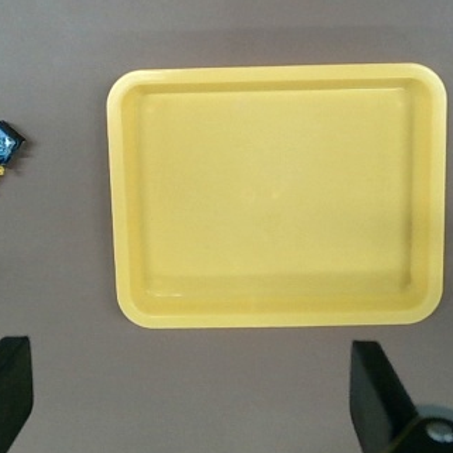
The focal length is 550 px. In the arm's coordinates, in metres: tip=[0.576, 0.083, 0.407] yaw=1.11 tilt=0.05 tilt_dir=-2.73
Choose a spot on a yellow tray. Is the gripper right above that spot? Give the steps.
Yellow tray: at (278, 191)
Spot straight below the gripper: (234, 178)
Gap right in the image ~ 0.047 m
Gap up in the image ~ -0.014 m
Image right, in the arm's axes = (cos(yaw), sin(yaw)) = (cos(1.11), sin(1.11)) = (0.445, 0.896)
Image up, in the arm's axes = (-sin(yaw), cos(yaw)) = (-0.896, 0.445)
Move = gap right * image right + gap up * image up = 0.047 * (0.445, 0.896) + (-0.014) * (-0.896, 0.445) = (0.033, 0.036) m
Goal = tip + move = (0.576, 0.083) + (0.033, 0.036) = (0.609, 0.119) m
Distance to move = sqrt(0.033**2 + 0.036**2) = 0.049 m
Lined up (within 0.02 m)? 0.049 >= 0.02, so no
